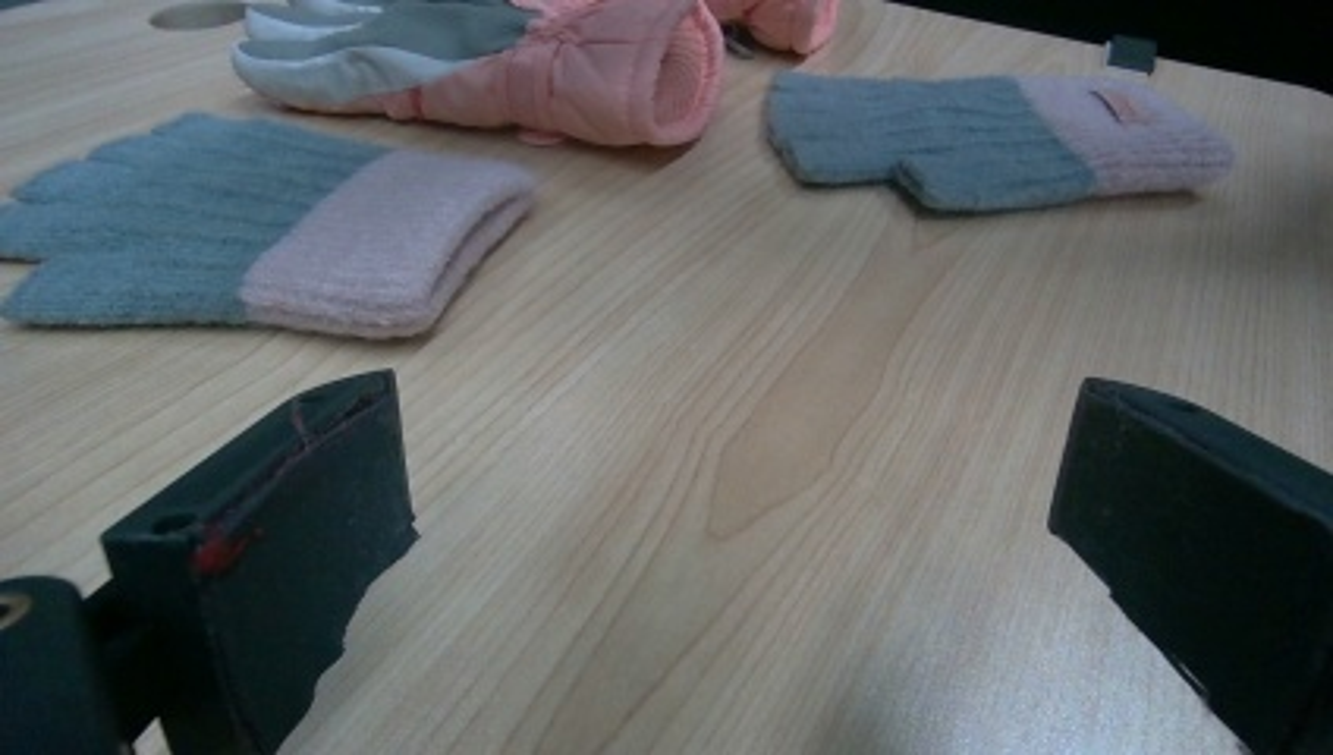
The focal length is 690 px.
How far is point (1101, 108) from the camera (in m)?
0.264
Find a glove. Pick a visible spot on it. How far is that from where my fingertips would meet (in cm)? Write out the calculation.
Where the fingertips would meet: at (724, 423), depth ≈ 11.4 cm
Glove: at (998, 143), depth ≈ 25.1 cm
Forward = object depth − fingertip depth = 25.1 − 11.4 = 13.7 cm
Right of the fingertips ≈ 11.3 cm
Down from the fingertips ≈ -9.4 cm
Total distance = √(forward² + right² + down²) = √(13.7² + 11.3² + (-9.4)²) = 20.1 cm
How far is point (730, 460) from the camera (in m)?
0.157
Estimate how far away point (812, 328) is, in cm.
19.0
